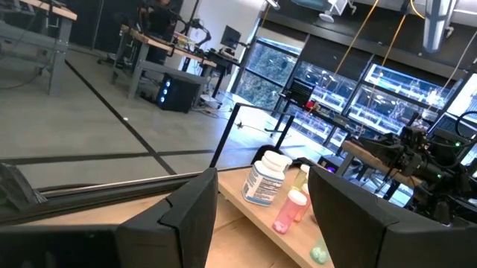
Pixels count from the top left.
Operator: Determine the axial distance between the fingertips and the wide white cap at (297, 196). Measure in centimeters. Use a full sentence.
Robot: Along where the gripper points, the separation between its tips and the wide white cap at (297, 196) is 19.0 centimetres.
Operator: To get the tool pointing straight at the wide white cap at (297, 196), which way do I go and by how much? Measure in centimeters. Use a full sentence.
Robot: Pointing the fingers straight at the wide white cap at (297, 196) calls for a shift of 6.7 centimetres right and 13.8 centimetres down.
